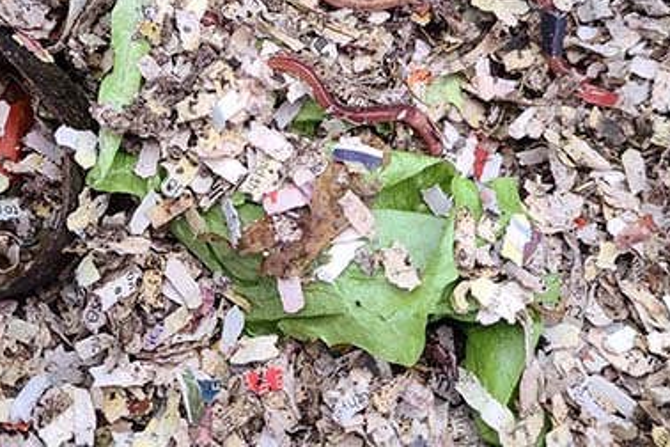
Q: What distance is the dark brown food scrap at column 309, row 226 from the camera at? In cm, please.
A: 45.5 cm.
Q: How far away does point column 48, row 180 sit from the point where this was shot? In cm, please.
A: 47.9 cm.
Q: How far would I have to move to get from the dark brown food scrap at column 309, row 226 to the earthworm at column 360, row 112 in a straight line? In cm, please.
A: 3.8 cm.
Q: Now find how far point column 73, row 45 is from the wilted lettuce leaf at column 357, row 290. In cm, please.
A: 10.8 cm.
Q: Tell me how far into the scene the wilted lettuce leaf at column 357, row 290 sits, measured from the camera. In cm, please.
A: 45.6 cm.
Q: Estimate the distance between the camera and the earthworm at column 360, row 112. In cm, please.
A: 47.3 cm.
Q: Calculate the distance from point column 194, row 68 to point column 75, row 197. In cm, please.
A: 4.9 cm.
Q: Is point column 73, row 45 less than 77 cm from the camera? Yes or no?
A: Yes.
